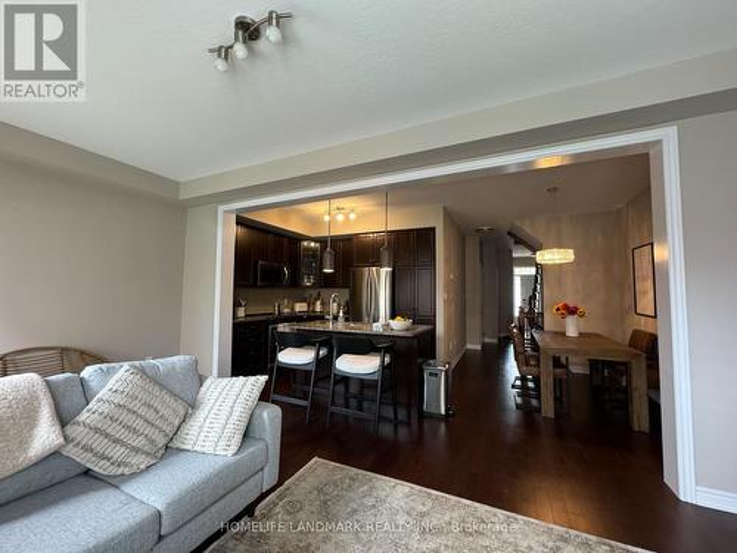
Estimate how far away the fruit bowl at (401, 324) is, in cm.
380.3
